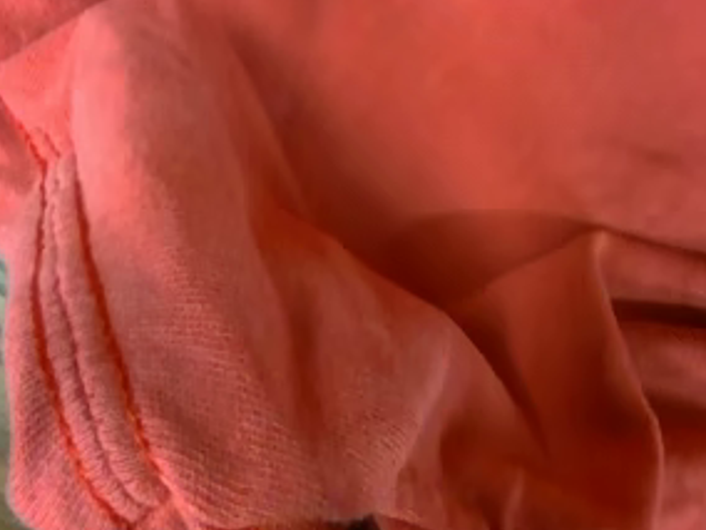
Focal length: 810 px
Prompt: Looking at this photo, what's the depth of the surface at 423,128?
Options: 16.9 cm | 34.8 cm
Response: 16.9 cm

Prompt: Find the depth of the surface at 610,521.
Options: 18.2 cm | 8.2 cm | 12.2 cm
Response: 18.2 cm

Prompt: What depth would a depth sensor at the camera report for the surface at 570,6?
Options: 10.0 cm | 15.9 cm
Response: 15.9 cm

Prompt: Find the distance between the surface at 642,419 and the camera.
Options: 10.8 cm | 18.0 cm | 6.4 cm
Response: 18.0 cm

Prompt: At what distance from the camera does the surface at 334,526 appear?
Options: 6.1 cm | 8.7 cm
Response: 8.7 cm

Prompt: Distance between the surface at 642,419 and the surface at 60,55 please
Options: 2.0 cm | 14.3 cm | 3.9 cm | 7.4 cm
Response: 14.3 cm

Prompt: Depth reading at the surface at 115,6?
Options: 14.4 cm | 44.2 cm | 77.4 cm | 25.3 cm
Response: 14.4 cm

